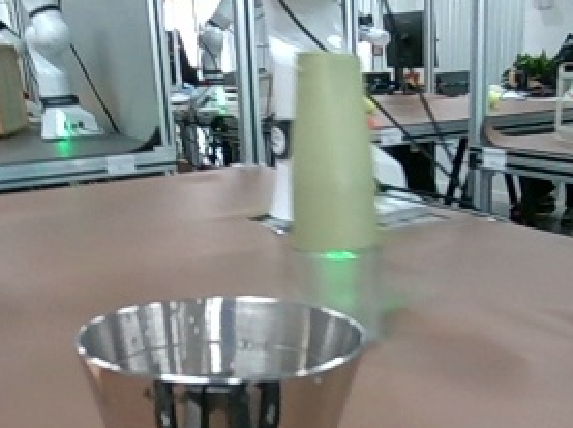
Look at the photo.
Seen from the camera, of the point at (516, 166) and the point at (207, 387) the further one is the point at (516, 166).
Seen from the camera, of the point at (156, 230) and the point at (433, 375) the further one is the point at (156, 230).
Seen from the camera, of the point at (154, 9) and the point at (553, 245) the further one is the point at (154, 9).
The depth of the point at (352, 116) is 62 cm.
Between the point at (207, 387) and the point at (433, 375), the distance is 50 cm.
